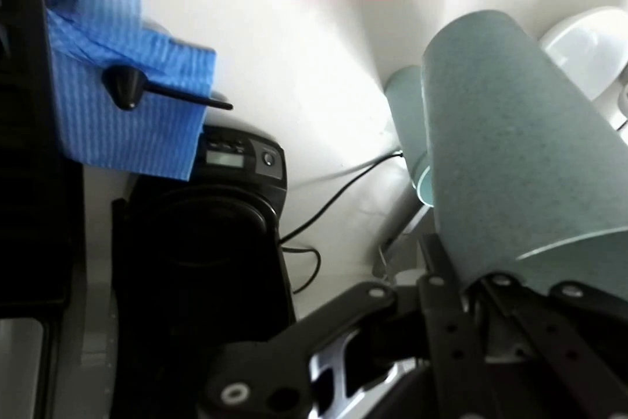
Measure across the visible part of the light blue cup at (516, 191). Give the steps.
Real size ≈ 7.0 cm
Opposite edges: (447, 253), (602, 117)
Apparent size = √((602 − 447)² + (253 − 117)²) = 206 px
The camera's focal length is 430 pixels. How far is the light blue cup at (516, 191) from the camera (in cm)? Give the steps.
Distance from the camera = focal length × real size / apparent size = 430 × 7.0 / 206 = 14.6 cm
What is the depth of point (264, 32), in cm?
38.0
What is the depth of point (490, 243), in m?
0.13
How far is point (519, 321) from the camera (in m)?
0.10
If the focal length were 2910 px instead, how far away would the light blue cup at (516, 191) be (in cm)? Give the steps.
Distance from the camera = focal length × real size / apparent size = 2910 × 7.0 / 206 = 98.9 cm
